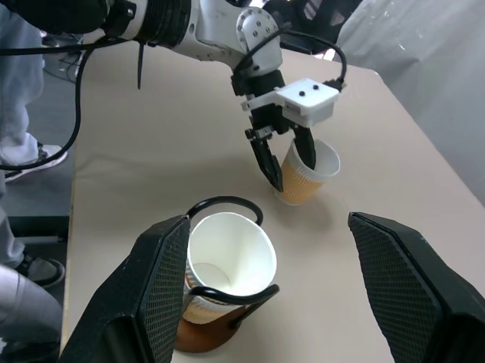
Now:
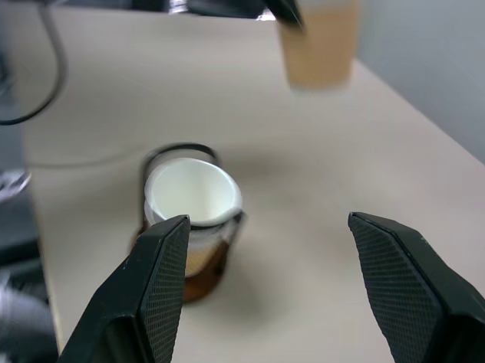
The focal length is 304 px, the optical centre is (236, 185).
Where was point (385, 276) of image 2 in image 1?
on the gripper
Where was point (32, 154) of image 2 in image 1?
[80, 158]
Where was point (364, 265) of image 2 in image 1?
on the gripper
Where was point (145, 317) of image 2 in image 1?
on the gripper
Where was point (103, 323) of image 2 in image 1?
on the gripper
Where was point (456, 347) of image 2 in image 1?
on the gripper
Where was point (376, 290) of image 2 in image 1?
on the gripper
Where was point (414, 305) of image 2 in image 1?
on the gripper
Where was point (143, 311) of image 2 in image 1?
on the gripper
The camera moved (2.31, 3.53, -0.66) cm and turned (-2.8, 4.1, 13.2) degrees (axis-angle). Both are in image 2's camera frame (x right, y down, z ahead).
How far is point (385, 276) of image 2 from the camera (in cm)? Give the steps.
In image 1: it moves with the camera, so can't triangulate
Estimated depth ≈ 8.0 cm
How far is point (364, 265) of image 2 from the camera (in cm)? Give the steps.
In image 1: it moves with the camera, so can't triangulate
Estimated depth ≈ 9.4 cm
